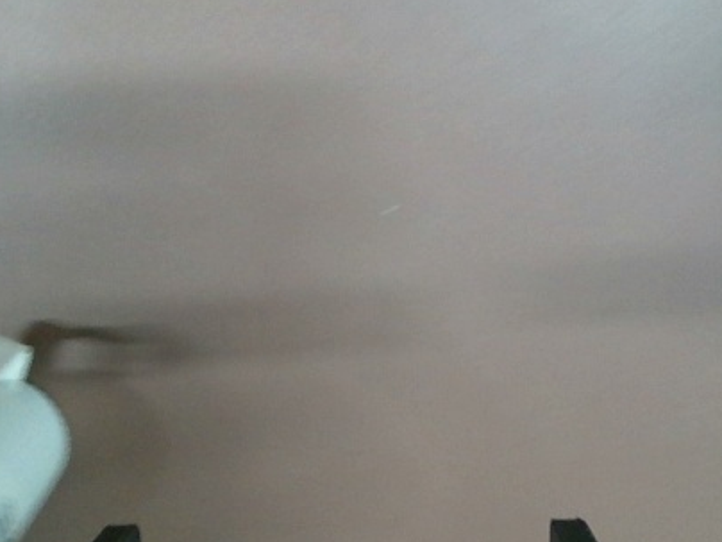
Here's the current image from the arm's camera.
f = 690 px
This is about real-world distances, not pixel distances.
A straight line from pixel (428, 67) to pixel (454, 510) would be 9in long.
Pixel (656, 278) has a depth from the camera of 13in.
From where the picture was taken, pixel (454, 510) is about 15in away.
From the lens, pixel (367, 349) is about 14in away.
